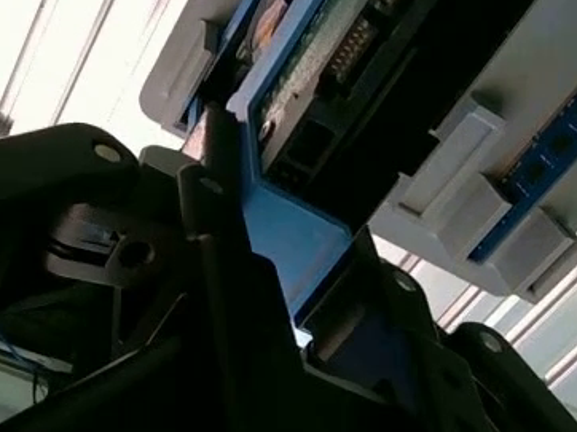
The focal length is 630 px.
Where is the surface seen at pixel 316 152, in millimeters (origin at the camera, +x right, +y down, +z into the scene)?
(5, -11, 113)

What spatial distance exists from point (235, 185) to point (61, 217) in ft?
0.106

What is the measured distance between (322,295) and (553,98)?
0.624 ft

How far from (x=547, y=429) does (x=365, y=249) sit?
0.043 meters

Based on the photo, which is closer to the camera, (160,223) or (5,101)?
(160,223)

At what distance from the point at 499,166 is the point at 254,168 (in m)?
0.197

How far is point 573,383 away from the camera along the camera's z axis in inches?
14.56

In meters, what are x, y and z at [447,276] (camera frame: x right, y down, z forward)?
(0.078, 0.030, 0.323)

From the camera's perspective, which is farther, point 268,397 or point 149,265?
point 149,265

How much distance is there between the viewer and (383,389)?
0.319 feet

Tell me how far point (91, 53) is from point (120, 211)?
0.169m

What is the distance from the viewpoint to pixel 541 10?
0.834 feet

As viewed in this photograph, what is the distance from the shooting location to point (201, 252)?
0.301 ft

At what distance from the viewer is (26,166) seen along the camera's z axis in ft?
0.302

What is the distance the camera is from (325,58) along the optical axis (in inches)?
4.40

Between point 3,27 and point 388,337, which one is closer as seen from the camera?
point 388,337

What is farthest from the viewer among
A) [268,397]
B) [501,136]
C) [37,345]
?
[37,345]

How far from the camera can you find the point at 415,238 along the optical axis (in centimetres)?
30.1

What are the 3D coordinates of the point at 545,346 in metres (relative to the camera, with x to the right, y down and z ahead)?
(0.138, 0.070, 0.353)

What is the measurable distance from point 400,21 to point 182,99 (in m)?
0.159

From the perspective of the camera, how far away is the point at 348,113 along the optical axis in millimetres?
110

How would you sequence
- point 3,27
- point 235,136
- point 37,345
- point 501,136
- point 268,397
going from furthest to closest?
point 37,345 > point 501,136 > point 3,27 > point 235,136 > point 268,397

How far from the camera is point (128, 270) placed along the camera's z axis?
4.18 inches
